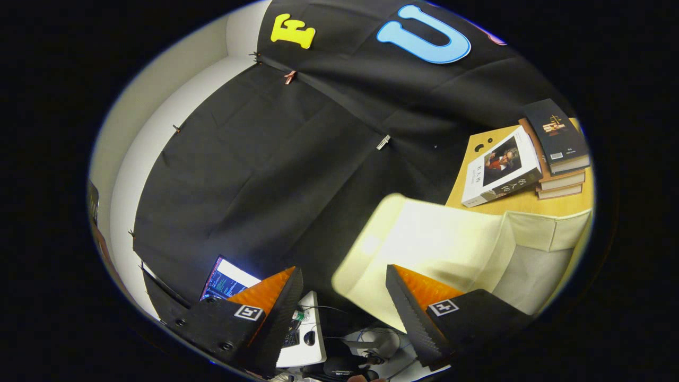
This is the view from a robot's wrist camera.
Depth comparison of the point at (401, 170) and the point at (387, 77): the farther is the point at (401, 170).
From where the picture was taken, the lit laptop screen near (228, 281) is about 21 in away.
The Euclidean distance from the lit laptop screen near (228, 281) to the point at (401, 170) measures 43 in.
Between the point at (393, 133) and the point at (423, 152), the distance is 8 in.
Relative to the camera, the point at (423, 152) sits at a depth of 35 in.
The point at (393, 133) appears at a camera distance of 36 in.
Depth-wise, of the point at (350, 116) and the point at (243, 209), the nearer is the point at (243, 209).
